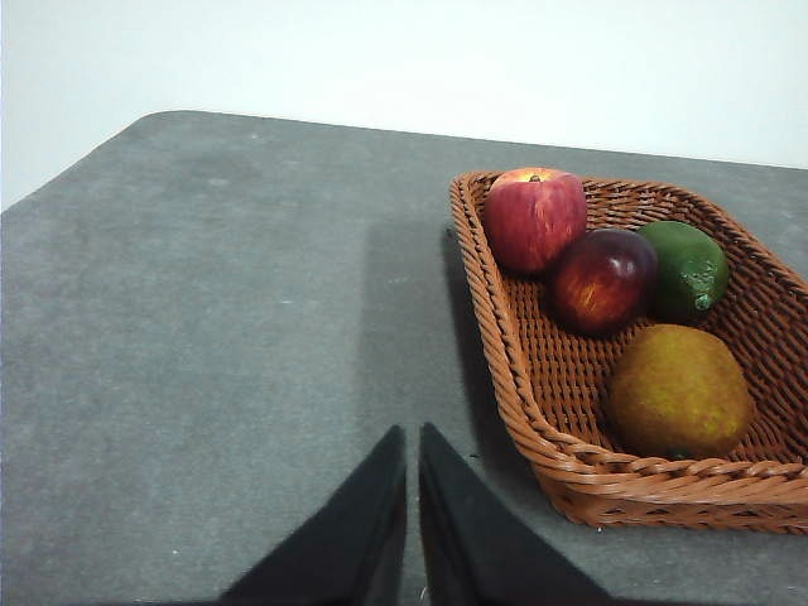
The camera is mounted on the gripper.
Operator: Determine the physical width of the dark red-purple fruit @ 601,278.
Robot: Roughly 0.068 m.
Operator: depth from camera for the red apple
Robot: 0.367 m.
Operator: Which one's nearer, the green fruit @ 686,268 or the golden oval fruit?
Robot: Going with the golden oval fruit.
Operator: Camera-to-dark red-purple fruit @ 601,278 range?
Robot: Estimated at 0.324 m.
